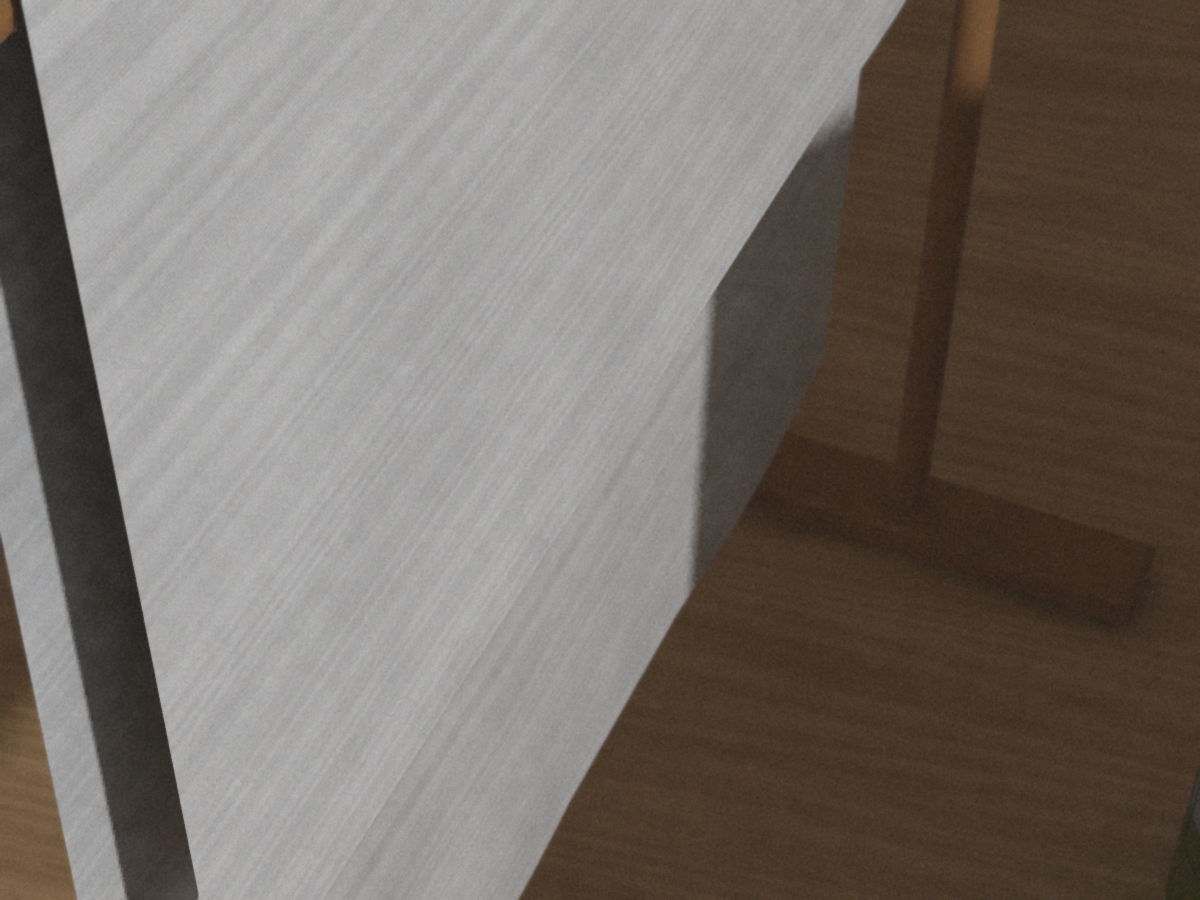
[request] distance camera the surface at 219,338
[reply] I'd estimate 11.6 inches.
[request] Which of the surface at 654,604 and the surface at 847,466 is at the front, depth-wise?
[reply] The closer one is the surface at 654,604.
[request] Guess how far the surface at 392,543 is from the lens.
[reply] Approximately 14.3 inches.
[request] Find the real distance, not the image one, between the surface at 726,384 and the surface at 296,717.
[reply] It's about 10.7 inches.
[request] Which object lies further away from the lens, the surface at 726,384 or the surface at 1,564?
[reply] Farther: the surface at 1,564
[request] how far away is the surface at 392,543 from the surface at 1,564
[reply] They're about 18.7 inches apart.
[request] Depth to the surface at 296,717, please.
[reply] Estimated at 13.7 inches.
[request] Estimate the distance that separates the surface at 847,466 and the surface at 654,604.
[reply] 9.1 inches or so.
